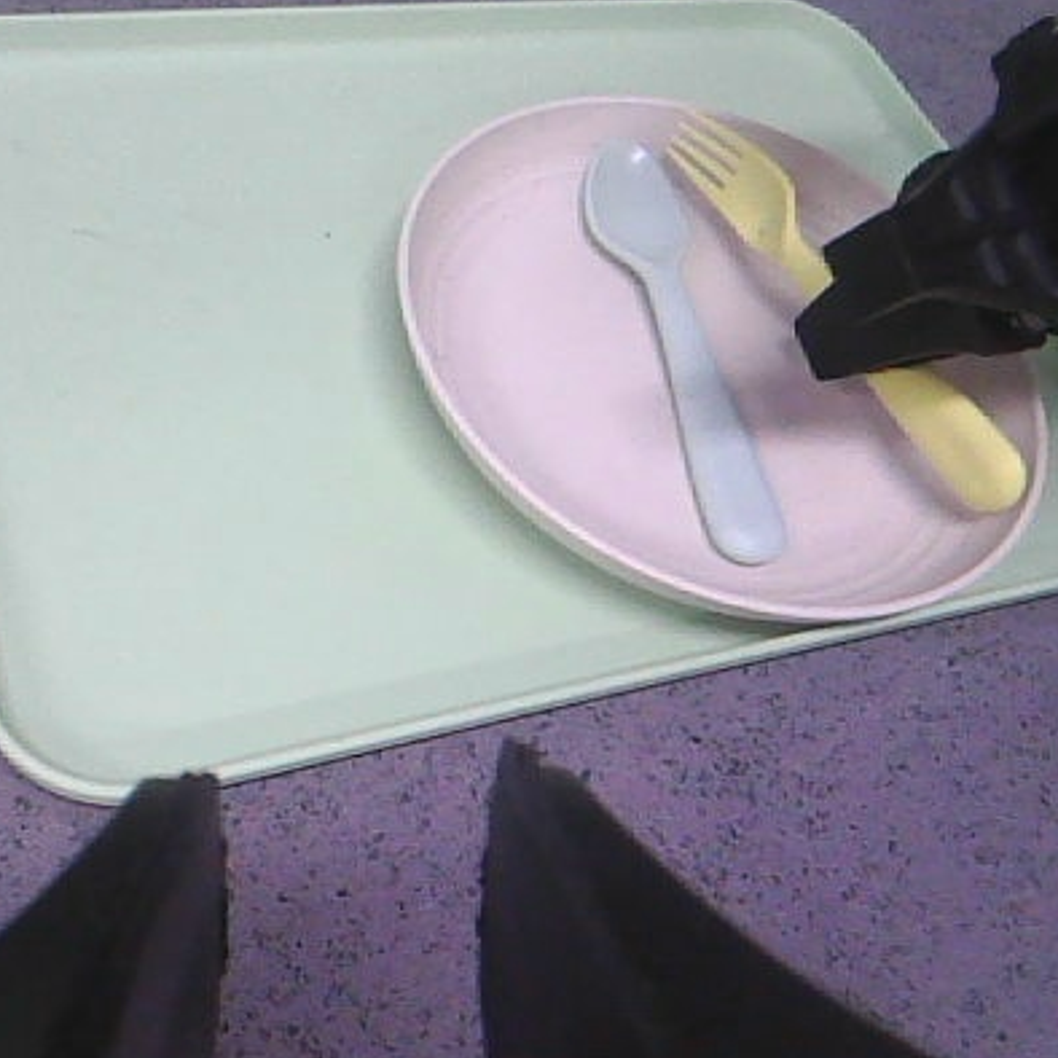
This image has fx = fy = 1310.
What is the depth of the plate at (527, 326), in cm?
37.6
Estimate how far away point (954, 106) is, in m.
0.538
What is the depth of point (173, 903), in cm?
9.5
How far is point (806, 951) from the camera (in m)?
0.320
